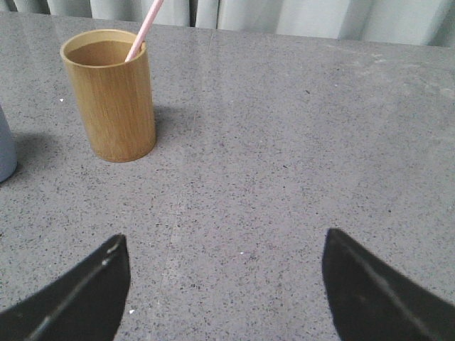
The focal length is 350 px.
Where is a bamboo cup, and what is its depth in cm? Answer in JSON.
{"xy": [112, 88], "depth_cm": 34.1}
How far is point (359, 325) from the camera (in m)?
0.089
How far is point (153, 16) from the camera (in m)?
0.347
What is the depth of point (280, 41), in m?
0.657
